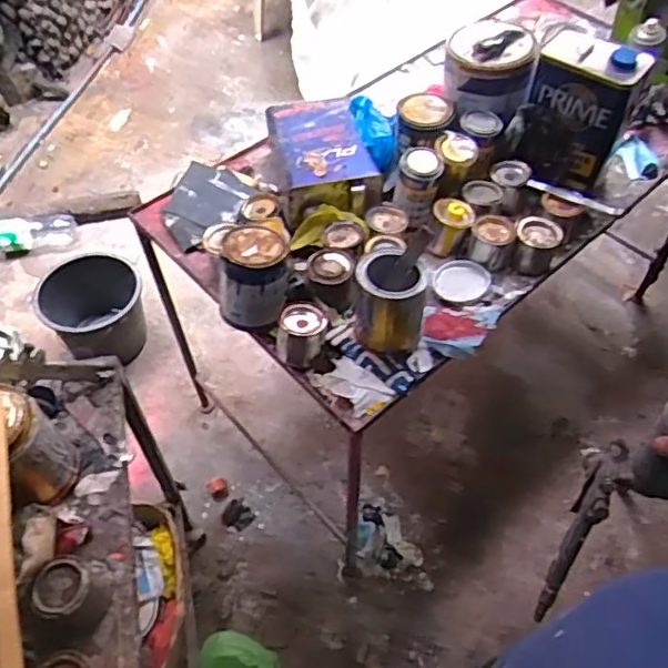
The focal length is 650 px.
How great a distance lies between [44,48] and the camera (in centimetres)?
226.9

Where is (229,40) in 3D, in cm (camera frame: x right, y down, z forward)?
(-43.5, -121.6, 269.0)

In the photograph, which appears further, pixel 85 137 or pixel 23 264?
pixel 85 137

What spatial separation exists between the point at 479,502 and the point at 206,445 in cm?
68.8

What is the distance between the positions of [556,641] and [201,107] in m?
2.29

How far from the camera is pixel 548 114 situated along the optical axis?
115.0 cm

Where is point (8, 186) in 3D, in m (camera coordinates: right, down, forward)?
(-1.039, -0.469, 2.071)

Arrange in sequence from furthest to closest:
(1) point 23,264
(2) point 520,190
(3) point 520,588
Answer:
1. (1) point 23,264
2. (3) point 520,588
3. (2) point 520,190

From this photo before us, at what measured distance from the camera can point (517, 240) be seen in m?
1.09

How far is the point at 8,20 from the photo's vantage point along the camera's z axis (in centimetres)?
212.6

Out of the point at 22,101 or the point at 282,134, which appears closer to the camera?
the point at 282,134

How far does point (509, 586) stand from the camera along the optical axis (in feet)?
4.73

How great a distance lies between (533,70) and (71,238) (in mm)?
1439

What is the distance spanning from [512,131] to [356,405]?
0.59 metres

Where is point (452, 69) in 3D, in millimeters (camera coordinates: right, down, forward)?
(211, -472, 1158)

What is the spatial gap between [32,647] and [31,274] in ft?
4.51

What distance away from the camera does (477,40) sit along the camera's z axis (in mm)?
1183

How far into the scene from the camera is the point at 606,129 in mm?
1124

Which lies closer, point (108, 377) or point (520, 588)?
point (108, 377)

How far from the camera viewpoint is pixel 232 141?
2.34 metres

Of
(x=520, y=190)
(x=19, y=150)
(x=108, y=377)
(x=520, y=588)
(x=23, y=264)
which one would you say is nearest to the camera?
(x=108, y=377)

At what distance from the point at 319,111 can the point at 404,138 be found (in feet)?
0.54

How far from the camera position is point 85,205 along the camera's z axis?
200.9 cm
